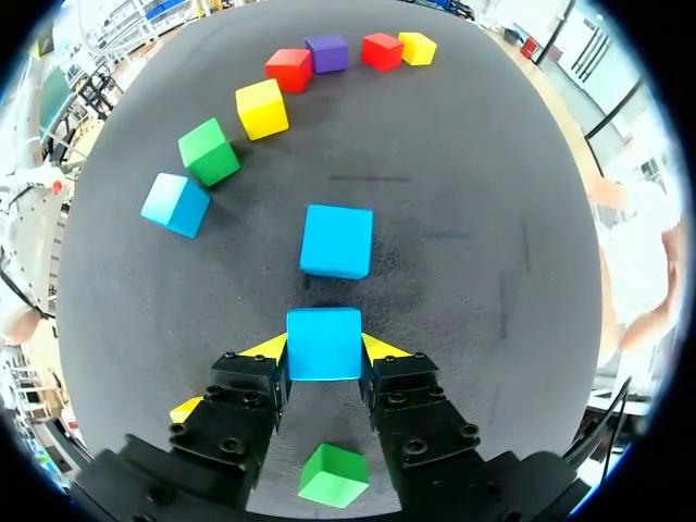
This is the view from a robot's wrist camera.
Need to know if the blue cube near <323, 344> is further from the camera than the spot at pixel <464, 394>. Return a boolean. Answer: false
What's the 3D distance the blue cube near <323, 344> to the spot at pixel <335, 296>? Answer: 0.041 m
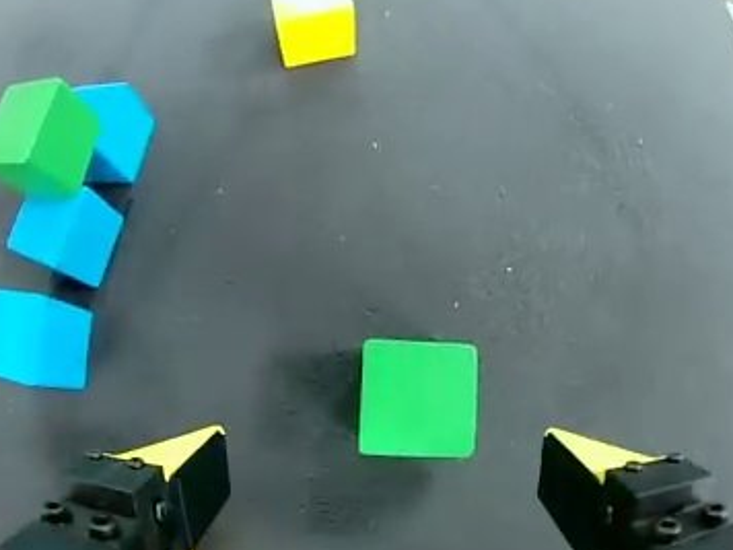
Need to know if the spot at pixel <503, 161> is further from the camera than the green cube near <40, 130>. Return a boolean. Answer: true
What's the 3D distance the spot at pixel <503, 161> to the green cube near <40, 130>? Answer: 0.161 m
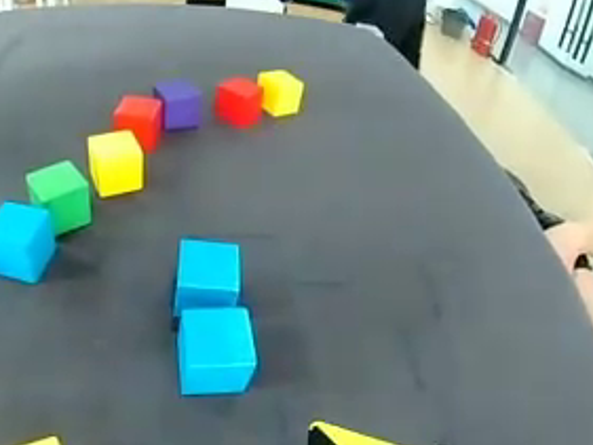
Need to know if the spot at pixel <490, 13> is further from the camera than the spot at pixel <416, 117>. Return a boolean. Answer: true
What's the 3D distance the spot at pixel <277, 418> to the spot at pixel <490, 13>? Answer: 5.475 m
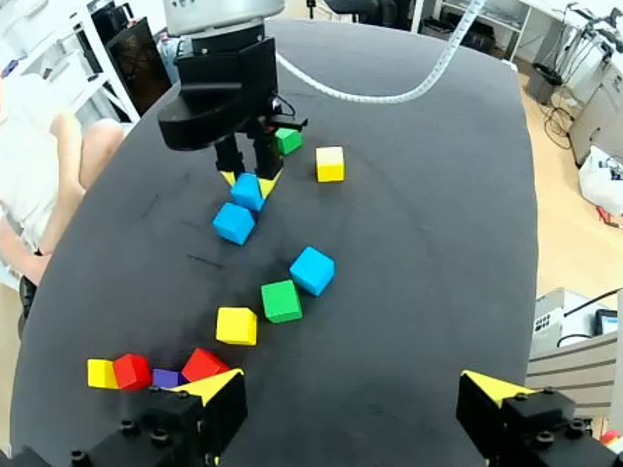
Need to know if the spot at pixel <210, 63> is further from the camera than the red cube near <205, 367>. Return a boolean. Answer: false
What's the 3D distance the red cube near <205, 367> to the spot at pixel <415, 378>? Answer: 0.193 m
